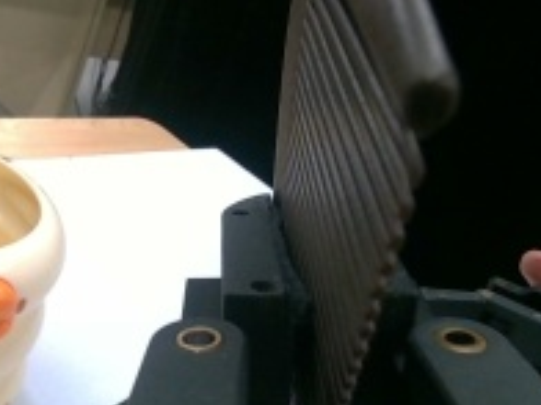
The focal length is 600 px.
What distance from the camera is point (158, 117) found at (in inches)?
62.89

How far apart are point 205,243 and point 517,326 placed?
0.26 meters

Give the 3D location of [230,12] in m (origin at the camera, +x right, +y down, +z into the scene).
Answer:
(-0.097, -0.447, 1.438)

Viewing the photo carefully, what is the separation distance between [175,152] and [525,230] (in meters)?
0.78

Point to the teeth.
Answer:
(346, 169)

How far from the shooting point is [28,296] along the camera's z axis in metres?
0.20

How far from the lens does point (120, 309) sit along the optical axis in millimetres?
355

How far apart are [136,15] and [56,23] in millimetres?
382

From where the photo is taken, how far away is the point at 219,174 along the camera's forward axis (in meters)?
0.59

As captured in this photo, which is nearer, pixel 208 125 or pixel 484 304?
pixel 484 304

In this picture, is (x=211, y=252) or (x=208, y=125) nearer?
(x=211, y=252)

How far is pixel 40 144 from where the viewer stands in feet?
1.71

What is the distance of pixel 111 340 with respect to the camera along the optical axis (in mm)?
330

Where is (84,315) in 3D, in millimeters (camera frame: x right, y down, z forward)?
(-108, 65, 336)

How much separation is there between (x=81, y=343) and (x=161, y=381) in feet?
0.89

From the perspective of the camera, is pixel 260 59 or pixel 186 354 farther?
pixel 260 59

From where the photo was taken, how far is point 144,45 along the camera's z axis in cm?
149.6

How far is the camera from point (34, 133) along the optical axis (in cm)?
53.8
